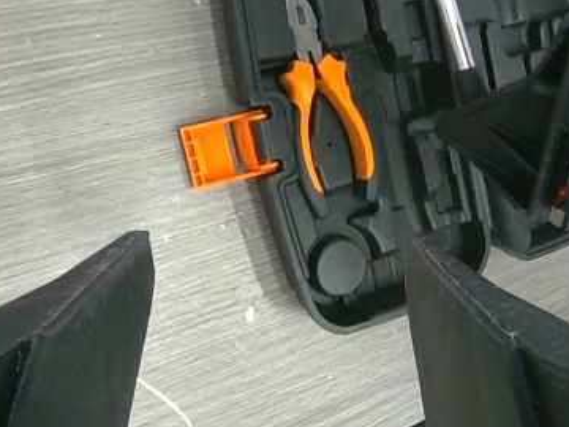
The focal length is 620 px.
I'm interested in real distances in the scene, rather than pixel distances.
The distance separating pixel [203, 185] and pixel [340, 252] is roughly 4 in.
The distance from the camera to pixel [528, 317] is 4 in.
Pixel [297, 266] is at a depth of 14 in.
